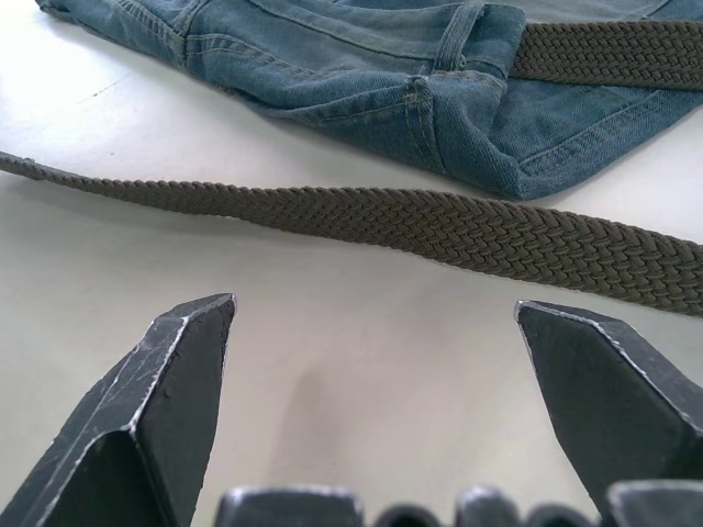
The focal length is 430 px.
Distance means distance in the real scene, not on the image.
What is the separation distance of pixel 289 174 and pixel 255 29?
113 mm

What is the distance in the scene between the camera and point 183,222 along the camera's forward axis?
0.175 meters

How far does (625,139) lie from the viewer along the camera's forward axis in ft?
0.614

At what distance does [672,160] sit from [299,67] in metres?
0.180

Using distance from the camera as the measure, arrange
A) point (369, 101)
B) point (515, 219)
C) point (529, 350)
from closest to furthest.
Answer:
point (529, 350)
point (515, 219)
point (369, 101)

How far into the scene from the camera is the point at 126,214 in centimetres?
17.9

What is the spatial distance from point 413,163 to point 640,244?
0.296 ft

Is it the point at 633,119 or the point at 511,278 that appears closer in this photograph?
the point at 511,278

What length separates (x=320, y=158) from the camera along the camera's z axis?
198 mm

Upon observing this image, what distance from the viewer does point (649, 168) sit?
0.179m

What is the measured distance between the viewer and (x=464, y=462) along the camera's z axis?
0.112 m

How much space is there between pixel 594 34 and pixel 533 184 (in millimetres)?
113

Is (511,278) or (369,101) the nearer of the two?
(511,278)

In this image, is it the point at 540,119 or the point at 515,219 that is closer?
the point at 515,219

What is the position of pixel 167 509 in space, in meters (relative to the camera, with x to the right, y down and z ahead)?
(-0.027, 0.036, 0.064)

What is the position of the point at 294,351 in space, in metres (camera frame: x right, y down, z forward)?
(-0.017, 0.027, 0.136)

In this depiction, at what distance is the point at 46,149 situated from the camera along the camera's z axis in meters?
0.215

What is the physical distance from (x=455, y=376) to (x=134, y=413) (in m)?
0.093

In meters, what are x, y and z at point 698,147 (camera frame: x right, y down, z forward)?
(0.153, -0.053, 0.187)

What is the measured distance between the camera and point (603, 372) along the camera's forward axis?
7.1 cm

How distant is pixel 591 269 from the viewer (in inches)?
5.42

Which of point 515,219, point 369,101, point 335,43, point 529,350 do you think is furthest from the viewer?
point 335,43

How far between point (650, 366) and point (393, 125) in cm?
14.1
